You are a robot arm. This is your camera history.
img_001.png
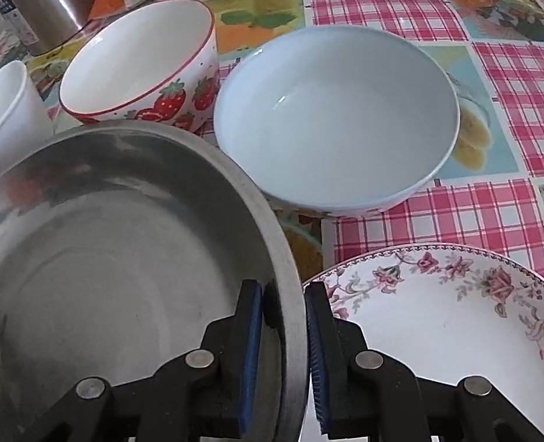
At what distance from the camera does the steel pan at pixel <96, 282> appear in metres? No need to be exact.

0.17

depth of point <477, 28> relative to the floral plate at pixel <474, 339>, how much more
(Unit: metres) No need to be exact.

0.09

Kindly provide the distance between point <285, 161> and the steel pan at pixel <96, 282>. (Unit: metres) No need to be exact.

0.11

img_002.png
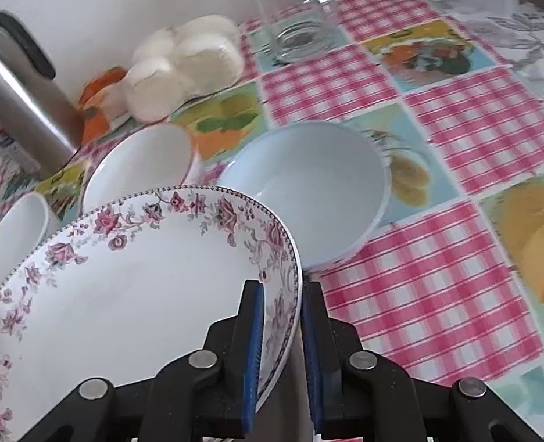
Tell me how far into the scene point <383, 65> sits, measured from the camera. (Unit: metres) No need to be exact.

0.34

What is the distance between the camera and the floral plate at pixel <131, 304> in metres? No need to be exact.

0.19

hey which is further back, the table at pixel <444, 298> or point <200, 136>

point <200, 136>

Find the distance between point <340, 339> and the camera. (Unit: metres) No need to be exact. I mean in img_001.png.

0.09

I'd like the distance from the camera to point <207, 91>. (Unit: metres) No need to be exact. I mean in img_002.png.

0.40

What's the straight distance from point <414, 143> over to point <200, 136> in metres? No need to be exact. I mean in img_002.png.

0.21

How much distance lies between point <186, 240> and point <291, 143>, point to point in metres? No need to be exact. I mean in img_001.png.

0.07

